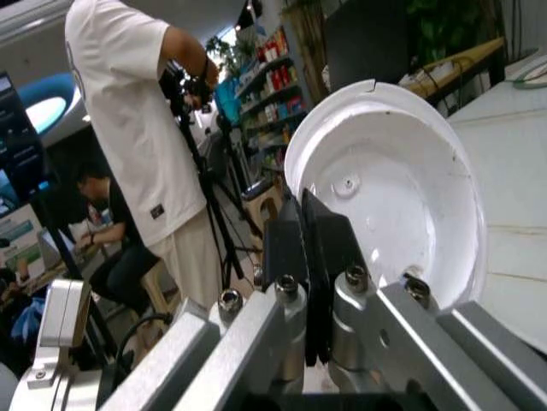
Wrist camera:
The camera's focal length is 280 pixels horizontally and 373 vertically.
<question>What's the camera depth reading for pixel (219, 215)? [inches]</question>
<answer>About 48.9 inches from the camera.</answer>
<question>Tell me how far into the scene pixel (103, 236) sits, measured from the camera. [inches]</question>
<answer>Its depth is about 85.7 inches.</answer>
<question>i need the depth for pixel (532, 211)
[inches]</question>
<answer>Roughly 13.5 inches.</answer>
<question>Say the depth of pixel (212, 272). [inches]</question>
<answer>Close to 44.1 inches.</answer>
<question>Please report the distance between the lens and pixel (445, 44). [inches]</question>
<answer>It's roughly 87.0 inches from the lens.</answer>
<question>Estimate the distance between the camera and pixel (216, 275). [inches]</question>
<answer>44.9 inches or so.</answer>
